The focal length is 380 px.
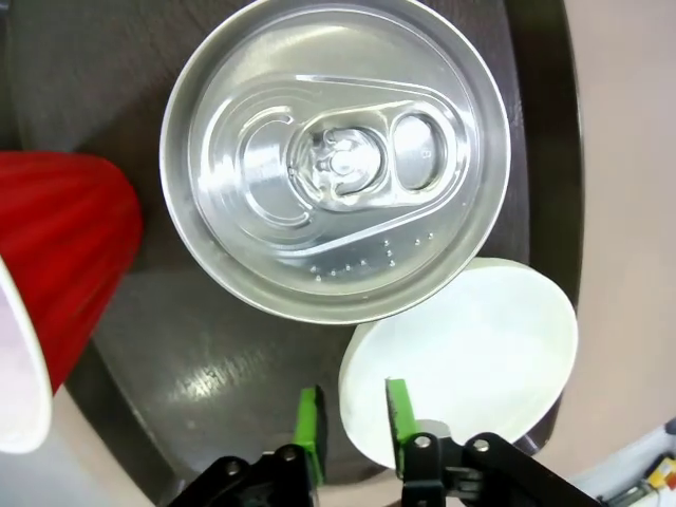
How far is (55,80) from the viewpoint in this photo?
12.8 centimetres

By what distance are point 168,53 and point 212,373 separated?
16.5cm

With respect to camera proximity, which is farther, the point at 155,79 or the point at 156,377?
the point at 156,377

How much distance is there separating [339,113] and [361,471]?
0.24 meters

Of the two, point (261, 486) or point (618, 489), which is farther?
point (618, 489)

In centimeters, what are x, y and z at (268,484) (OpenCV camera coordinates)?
(-1.5, 5.7, 8.6)

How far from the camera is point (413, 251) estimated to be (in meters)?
0.16

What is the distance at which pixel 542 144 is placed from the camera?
181 mm

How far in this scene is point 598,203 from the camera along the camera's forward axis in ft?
0.67

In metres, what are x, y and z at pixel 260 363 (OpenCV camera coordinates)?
(-0.038, 0.056, 0.204)

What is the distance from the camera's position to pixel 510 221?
19.6 centimetres

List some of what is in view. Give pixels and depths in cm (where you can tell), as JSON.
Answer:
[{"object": "cup", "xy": [58, 275]}, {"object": "dark tray", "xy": [202, 370], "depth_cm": 20.0}, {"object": "can", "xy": [336, 158]}, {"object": "bowl", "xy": [475, 360]}]

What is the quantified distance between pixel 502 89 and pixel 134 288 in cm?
21.1

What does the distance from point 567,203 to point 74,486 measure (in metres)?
0.41

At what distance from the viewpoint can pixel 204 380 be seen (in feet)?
0.67

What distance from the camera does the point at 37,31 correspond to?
115 millimetres

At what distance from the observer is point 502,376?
19.2 centimetres

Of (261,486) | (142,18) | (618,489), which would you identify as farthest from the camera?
(618,489)
